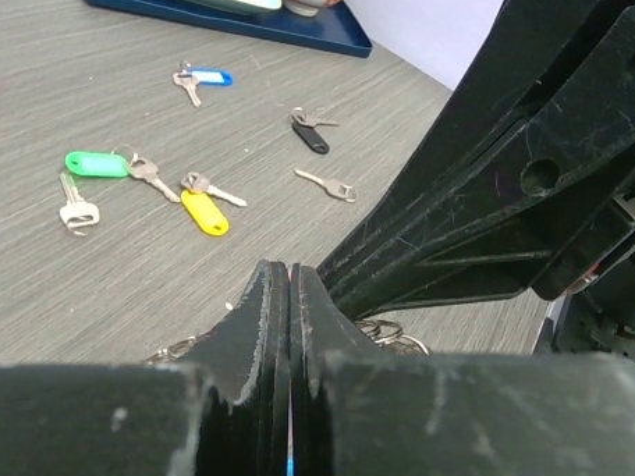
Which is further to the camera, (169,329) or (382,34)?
(382,34)

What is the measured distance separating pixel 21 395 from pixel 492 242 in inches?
5.94

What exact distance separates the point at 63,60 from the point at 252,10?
0.25 meters

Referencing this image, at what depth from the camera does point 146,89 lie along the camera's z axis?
19.11 inches

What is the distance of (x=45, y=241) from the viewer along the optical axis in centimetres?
33.8

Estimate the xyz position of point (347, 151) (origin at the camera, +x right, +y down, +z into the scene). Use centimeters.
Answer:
(2.9, -8.6, 53.7)

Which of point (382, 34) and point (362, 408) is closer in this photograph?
point (362, 408)

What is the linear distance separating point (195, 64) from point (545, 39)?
0.47 metres

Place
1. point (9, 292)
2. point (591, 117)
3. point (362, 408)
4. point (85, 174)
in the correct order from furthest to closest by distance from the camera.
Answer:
point (85, 174) → point (9, 292) → point (591, 117) → point (362, 408)

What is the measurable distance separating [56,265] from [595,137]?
0.30 m

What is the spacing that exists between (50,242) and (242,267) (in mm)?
126

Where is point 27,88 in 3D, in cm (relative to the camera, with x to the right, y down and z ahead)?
(-23.6, -12.2, 42.9)

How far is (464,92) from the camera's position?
5.87 inches

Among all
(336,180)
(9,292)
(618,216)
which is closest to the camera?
(618,216)

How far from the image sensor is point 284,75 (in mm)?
598

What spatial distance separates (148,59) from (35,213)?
9.23 inches

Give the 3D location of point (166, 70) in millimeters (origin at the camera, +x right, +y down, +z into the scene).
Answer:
(-147, -163, 518)

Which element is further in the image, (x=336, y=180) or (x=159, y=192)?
(x=336, y=180)

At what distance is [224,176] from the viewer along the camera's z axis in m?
0.45

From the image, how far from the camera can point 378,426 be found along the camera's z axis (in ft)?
0.11

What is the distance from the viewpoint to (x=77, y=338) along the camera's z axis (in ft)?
0.99

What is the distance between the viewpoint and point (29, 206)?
0.35m

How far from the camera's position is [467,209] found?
146 mm
